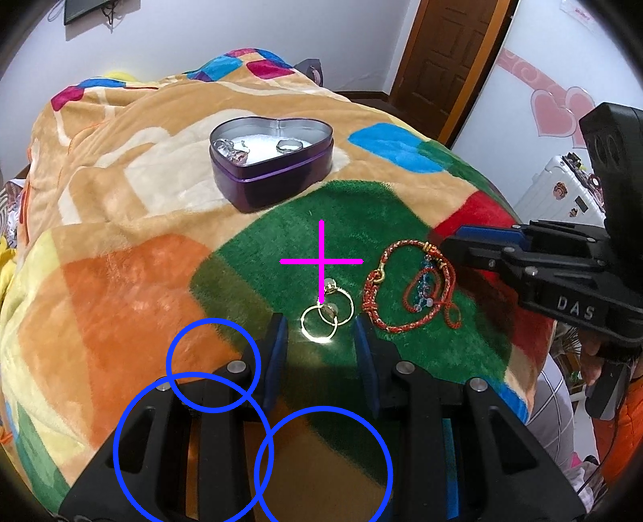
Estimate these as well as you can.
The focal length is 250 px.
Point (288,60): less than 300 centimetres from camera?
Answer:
Yes
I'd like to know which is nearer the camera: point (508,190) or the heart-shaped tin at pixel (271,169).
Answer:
The heart-shaped tin at pixel (271,169)
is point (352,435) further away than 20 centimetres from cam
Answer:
No
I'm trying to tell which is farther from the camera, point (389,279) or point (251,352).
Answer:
Point (389,279)
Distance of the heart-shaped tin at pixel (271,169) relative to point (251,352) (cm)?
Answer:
About 10.7 centimetres
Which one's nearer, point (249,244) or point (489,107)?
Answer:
Point (249,244)
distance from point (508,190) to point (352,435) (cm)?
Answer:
About 118.3 centimetres
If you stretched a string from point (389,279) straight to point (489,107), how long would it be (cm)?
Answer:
About 114.5 centimetres
